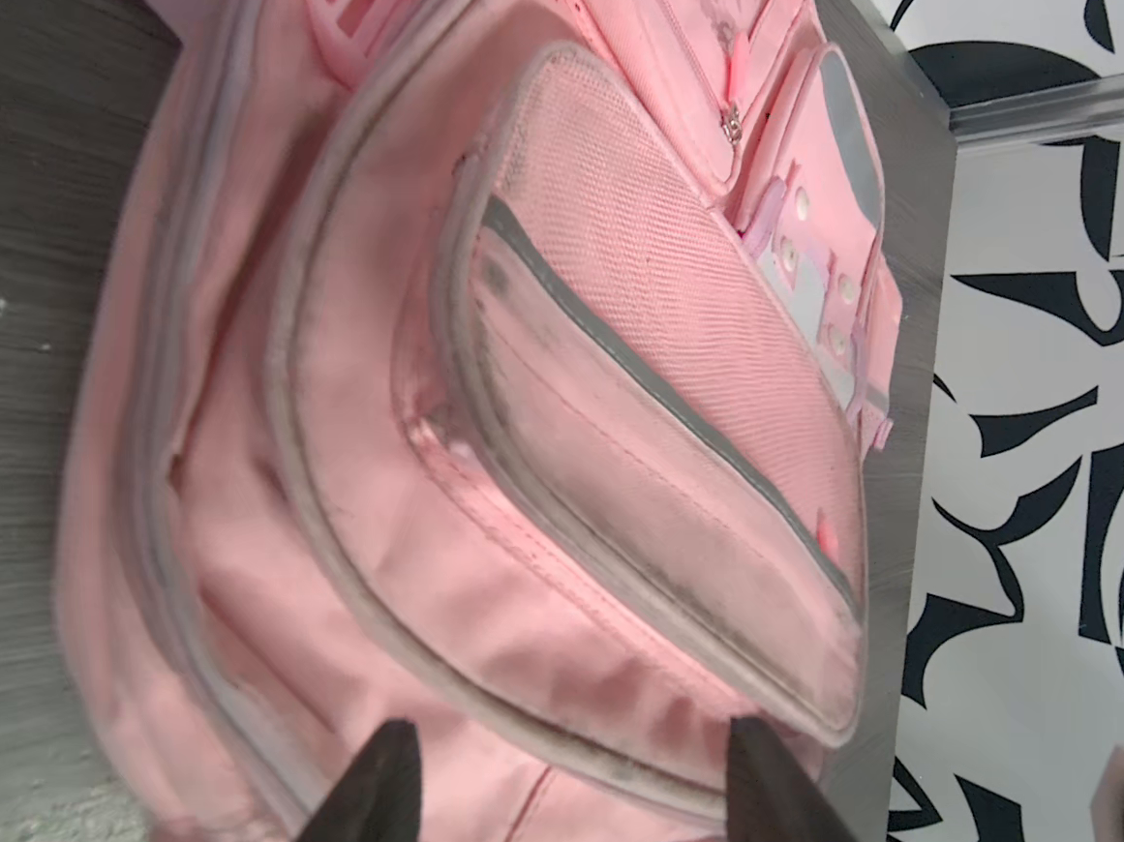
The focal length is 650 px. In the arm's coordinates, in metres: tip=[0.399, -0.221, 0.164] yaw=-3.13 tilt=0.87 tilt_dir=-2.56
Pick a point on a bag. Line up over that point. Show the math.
Bag: at (366, 227)
Going straight down, the gripper lands at: (303, 613)
Gap right in the picture ≈ 0.013 m
Gap up in the picture ≈ 0.085 m
Picture right, in the arm's axes = (cos(yaw), sin(yaw)) = (cos(-3.13), sin(-3.13)) = (-1.000, -0.012)
Picture up, in the arm's axes = (-sin(yaw), cos(yaw)) = (0.012, -1.000)
Move = gap right · picture right + gap up · picture up = 0.013 · (-1.000, -0.012) + 0.085 · (0.012, -1.000) = (-0.012, -0.085) m
Goal = tip + move = (0.399, -0.221) + (-0.012, -0.085) = (0.387, -0.306) m
Length of the move = √((-0.012)² + (-0.085)²) = 0.086 m
Lined up already (within 0.02 m)? 0.086 ≥ 0.02, so no
